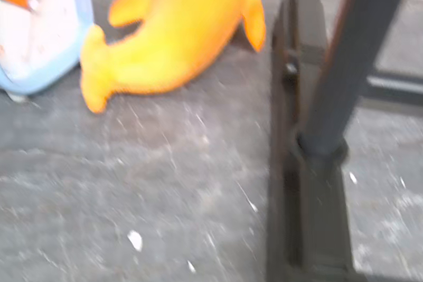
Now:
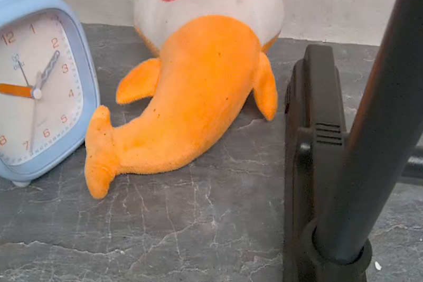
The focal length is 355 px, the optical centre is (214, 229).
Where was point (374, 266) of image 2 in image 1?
[350, 177]
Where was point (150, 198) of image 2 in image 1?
[144, 116]
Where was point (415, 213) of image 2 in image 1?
[388, 136]
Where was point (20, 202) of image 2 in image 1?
[17, 115]
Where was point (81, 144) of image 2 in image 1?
[76, 64]
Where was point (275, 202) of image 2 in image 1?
[262, 123]
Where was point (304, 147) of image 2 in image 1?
[291, 69]
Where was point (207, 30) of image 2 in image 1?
out of view
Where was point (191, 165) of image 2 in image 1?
[183, 88]
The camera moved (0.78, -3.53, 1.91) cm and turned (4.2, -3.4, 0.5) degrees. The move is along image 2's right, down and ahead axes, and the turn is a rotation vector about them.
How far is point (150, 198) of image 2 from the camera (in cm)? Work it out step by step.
Same point in image 1: (144, 116)
Lens distortion: small, but non-square pixels can throw off triangulation
Depth by eye ≈ 23.2 cm
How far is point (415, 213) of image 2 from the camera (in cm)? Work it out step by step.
Same point in image 1: (388, 136)
Lens distortion: small, but non-square pixels can throw off triangulation
Depth by eye ≈ 23.0 cm
